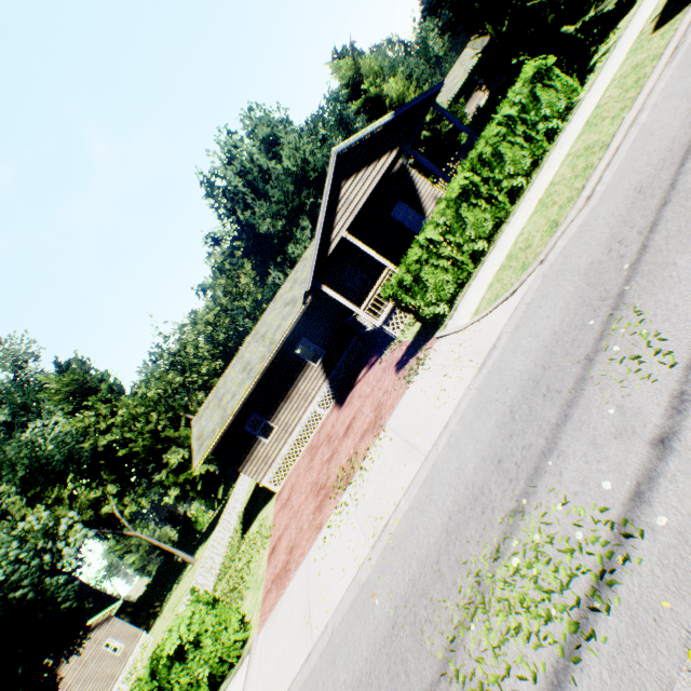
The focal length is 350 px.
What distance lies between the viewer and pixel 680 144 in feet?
18.5

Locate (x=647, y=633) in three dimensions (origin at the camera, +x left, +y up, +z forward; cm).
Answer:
(-229, -218, 262)

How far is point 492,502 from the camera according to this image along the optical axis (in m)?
4.73

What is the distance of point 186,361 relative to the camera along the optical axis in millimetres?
41906

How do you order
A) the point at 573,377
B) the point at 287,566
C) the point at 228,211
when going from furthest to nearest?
the point at 228,211
the point at 287,566
the point at 573,377

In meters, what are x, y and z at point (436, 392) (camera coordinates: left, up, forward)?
(-2.19, -1.13, 8.28)

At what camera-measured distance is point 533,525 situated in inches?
157

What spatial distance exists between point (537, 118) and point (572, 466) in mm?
12247

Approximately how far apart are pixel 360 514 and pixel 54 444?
4414cm

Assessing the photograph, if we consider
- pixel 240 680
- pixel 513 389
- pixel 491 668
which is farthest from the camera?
pixel 240 680

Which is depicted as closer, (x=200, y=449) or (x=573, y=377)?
(x=573, y=377)

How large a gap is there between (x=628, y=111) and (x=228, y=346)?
57404 millimetres

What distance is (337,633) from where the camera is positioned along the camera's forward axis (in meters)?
6.21

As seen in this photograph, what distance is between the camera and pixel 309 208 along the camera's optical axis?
4947 centimetres

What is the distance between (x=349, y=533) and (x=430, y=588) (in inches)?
136

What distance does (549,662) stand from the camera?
3072 millimetres

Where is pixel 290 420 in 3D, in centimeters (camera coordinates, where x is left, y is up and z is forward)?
(307, -423, 1948)

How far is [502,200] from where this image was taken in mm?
11039

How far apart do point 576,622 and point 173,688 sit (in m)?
11.9

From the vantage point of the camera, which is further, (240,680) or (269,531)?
(269,531)

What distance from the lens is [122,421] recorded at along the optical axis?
3822 centimetres

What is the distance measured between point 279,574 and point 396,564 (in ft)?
22.8
